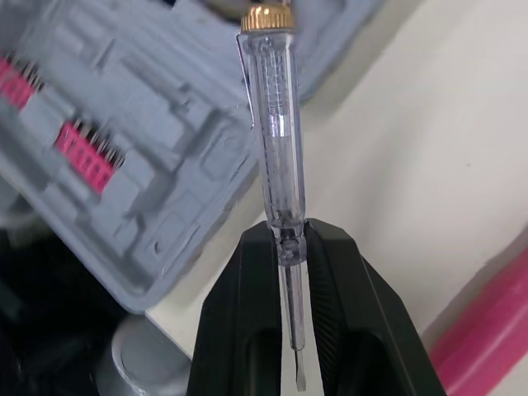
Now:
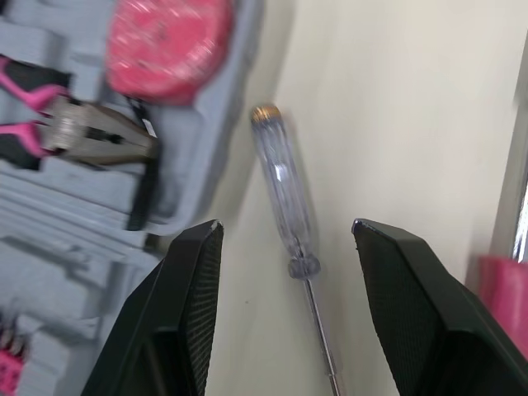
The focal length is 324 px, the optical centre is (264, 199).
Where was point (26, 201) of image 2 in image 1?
[153, 31]
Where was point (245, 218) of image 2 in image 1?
[341, 115]
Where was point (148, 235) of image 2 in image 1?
hidden
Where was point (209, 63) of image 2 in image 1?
out of view
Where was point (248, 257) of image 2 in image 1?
[330, 151]
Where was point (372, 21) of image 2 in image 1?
out of view
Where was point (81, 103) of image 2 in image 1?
out of view
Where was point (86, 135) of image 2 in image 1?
out of view
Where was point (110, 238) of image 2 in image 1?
[221, 88]
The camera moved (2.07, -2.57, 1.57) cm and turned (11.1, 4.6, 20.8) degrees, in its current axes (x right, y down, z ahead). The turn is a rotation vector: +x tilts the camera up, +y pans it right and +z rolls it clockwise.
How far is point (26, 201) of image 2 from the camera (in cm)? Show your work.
In image 1: (153, 31)
Lens distortion: small
With the camera's turn undone = (153, 31) rotated by (-11.1, -4.6, -20.8) degrees = (91, 150)
Shift in x = 91 − 26 = 65 px
Pixels from centre = 91 − 264 = -173 px
Depth = (focal length × move right − pixels from centre × move ahead) / shift = (324 × 2.07 − (-173) × 1.57) / 65 = (670.68 − (-271.61)) / 65 = 942.29 / 65 = 14.5 cm
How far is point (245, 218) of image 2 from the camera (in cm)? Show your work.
In image 1: (341, 115)
Lens distortion: small
With the camera's turn undone = (341, 115) rotated by (-11.1, -4.6, -20.8) degrees = (290, 163)
Shift in y = 163 − 218 = -55 px
Pixels from centre = 163 − 199 = -36 px
Depth = (focal length × move down − pixels from centre × move ahead) / shift = (324 × (-2.57) − (-36) × 1.57) / (-55) = (-832.68 − (-56.52)) / (-55) = -776.16 / (-55) = 14.1 cm
